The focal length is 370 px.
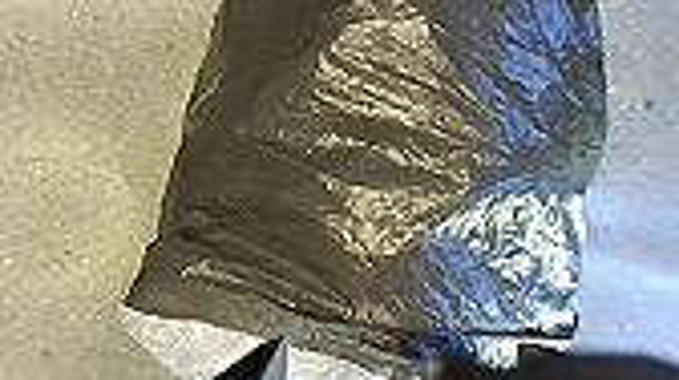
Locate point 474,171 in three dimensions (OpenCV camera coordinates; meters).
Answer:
(0.062, -0.008, 0.169)

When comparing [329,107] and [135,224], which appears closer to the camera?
[329,107]

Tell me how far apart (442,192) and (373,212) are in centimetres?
3.3

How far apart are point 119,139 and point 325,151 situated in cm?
24.1

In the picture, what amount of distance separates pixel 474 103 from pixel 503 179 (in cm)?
3.9

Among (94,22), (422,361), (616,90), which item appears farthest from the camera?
(616,90)

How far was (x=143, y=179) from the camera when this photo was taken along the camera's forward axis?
0.32m

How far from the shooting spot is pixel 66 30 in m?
0.29

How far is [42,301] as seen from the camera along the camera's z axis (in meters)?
0.31

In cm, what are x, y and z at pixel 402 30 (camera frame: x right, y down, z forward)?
(2.8, -7.2, 16.4)

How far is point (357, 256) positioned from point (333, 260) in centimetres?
1.1

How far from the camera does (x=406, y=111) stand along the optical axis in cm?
16.5

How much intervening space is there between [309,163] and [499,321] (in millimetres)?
106

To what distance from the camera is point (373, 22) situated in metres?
0.16

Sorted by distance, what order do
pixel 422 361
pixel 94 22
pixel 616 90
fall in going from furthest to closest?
pixel 616 90
pixel 94 22
pixel 422 361

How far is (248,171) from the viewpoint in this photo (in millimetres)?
146

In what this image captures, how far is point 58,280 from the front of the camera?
31.2 centimetres

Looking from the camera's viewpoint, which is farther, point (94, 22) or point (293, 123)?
point (94, 22)

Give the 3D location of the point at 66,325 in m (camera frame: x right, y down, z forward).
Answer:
(-0.236, 0.117, 0.317)

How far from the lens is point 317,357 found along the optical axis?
0.16 metres

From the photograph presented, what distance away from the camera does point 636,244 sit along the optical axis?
1.869ft

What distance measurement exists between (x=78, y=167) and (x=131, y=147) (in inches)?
1.72
